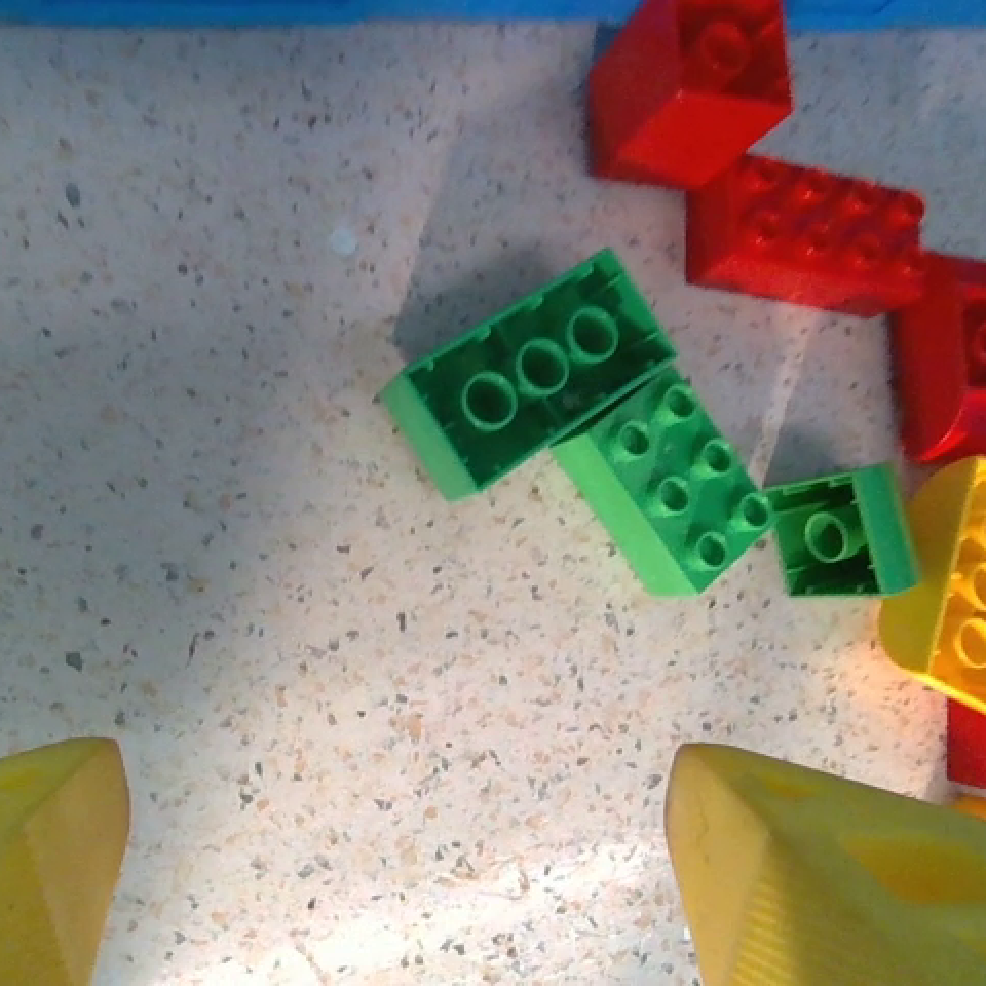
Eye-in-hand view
If you cut out the green brick at (843, 533) and the green lego at (491, 399) and pasted them in a row reversing their left-to-right order, which would be leftmost, the green lego at (491, 399) or the green brick at (843, 533)? Answer: The green brick
Would 'it's to the right of the green lego at (491, 399)' be a correct hint for locating the yellow lego brick at (962, 631) in this photo? Answer: Yes
With the picture turned half a revolution, where would the yellow lego brick at (962, 631) lie relative to the gripper, left or right? Answer: Left
